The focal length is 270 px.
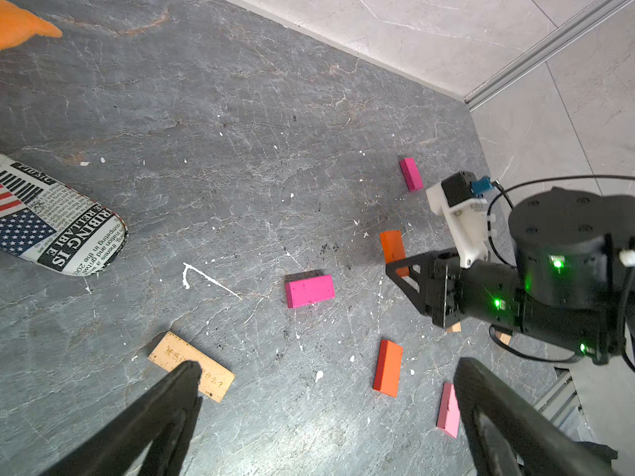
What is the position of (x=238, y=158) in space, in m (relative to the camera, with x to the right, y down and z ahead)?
(-0.100, -0.096, 0.340)

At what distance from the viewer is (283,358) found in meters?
0.308

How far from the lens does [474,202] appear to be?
0.836 ft

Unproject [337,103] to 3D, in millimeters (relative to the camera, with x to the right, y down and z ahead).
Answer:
(35, -221, 458)

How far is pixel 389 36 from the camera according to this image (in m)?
0.537

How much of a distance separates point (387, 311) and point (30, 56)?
484 millimetres

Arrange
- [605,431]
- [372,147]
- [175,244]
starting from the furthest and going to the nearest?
[605,431] → [372,147] → [175,244]

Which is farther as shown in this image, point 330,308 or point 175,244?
point 330,308

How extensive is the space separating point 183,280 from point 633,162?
33.88 inches

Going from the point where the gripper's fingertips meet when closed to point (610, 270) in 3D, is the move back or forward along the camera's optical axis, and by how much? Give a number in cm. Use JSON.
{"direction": "forward", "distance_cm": 6.2}

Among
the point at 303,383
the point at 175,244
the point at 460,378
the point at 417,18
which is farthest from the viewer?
the point at 417,18

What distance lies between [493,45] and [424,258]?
25.03 inches

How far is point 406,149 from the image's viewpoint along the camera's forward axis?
20.89 inches

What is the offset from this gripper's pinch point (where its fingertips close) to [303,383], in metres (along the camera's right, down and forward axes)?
(-0.020, 0.109, 0.215)

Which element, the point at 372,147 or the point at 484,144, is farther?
the point at 484,144

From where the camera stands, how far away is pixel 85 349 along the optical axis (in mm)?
231

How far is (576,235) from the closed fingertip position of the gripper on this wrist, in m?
0.173

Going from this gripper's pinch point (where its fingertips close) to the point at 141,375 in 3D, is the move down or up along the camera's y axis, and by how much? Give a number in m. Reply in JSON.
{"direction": "down", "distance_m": 0.066}

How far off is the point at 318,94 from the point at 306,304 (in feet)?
1.055

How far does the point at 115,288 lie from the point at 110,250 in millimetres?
37

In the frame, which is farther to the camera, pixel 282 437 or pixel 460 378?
pixel 282 437

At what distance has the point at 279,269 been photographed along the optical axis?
13.04 inches

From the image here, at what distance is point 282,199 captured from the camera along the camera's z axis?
35.8 cm

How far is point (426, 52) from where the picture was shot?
59.2cm

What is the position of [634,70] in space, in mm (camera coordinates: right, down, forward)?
(660, -325, 510)

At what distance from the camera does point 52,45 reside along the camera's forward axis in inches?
10.61

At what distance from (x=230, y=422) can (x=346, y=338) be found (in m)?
0.156
